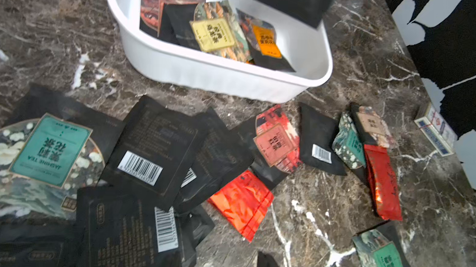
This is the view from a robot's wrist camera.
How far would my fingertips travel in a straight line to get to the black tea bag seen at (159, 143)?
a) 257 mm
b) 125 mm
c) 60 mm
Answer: b
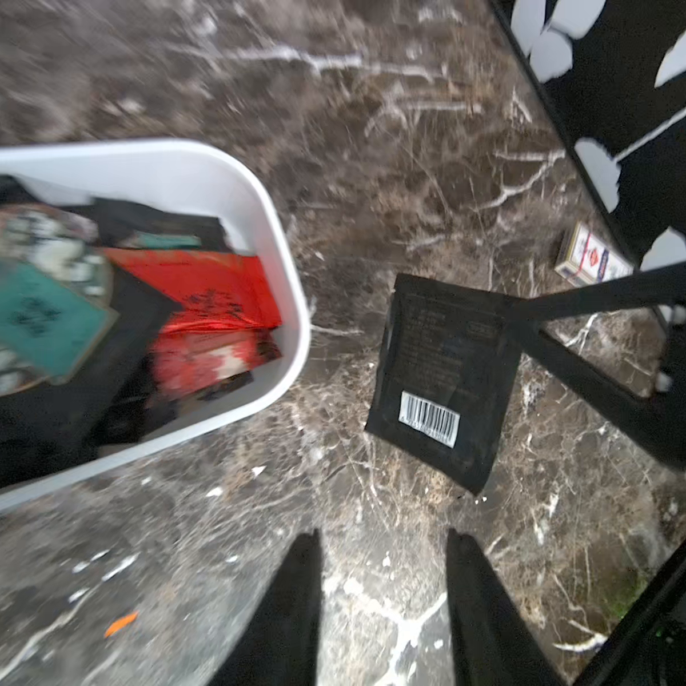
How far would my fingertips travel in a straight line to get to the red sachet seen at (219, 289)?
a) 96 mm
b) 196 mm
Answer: b
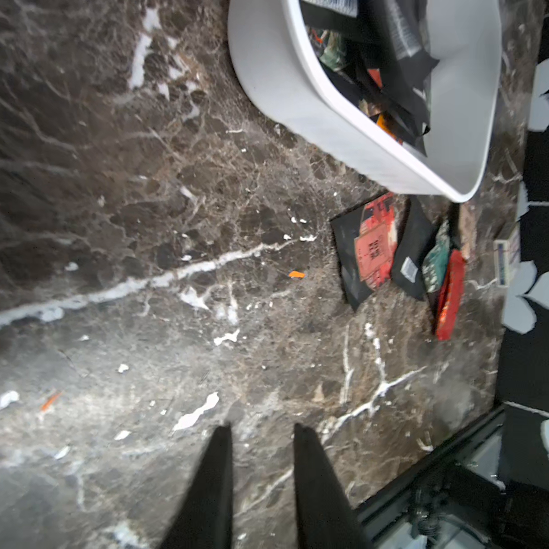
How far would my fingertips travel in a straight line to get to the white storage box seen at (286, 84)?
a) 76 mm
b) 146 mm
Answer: b
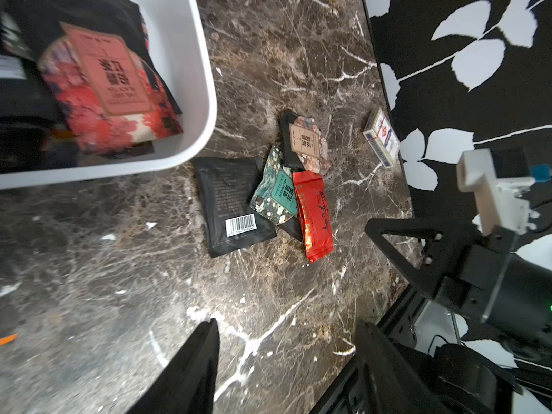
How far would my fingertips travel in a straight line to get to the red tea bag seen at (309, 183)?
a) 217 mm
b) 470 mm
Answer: a
